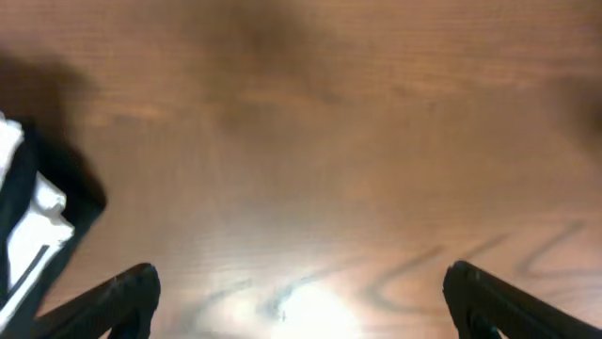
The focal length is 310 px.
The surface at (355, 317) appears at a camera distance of 34.0 cm.
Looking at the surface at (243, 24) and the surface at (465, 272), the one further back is the surface at (243, 24).
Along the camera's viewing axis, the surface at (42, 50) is 30.4 cm out.
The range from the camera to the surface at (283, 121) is 33.6 cm.
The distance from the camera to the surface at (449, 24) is 36.8 cm.
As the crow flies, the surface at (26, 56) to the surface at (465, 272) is 41.2 cm.
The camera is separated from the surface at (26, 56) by 30.2 cm.
